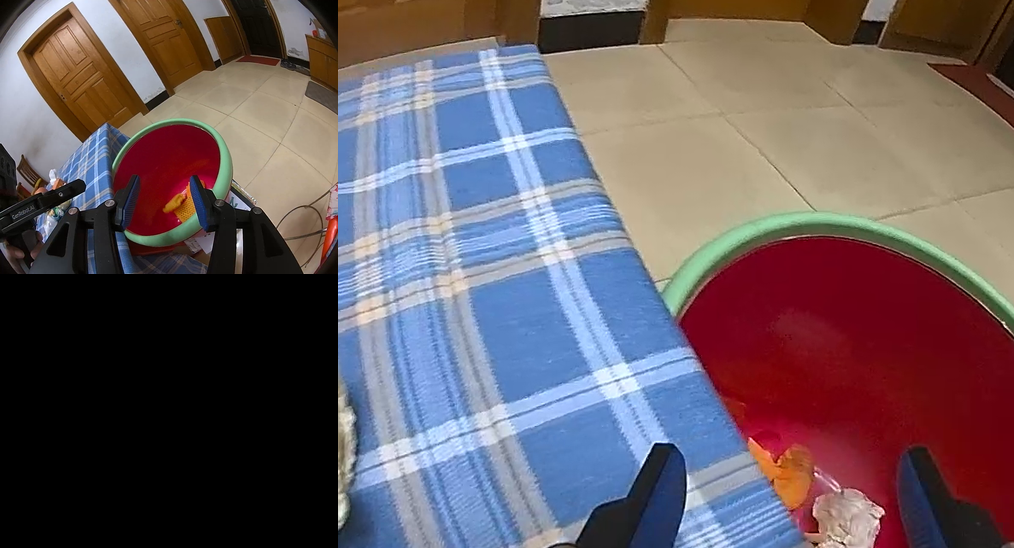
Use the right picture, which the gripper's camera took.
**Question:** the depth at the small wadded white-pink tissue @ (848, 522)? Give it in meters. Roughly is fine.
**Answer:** 0.37 meters.

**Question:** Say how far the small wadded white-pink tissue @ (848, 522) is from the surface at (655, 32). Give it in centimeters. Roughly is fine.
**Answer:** About 164 centimeters apart.

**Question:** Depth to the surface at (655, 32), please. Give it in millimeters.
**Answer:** About 1645 millimeters.

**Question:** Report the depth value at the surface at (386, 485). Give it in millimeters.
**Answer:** I'd estimate 148 millimeters.

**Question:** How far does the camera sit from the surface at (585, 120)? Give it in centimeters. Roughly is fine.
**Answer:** Roughly 130 centimeters.

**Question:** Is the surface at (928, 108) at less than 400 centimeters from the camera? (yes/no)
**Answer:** Yes.

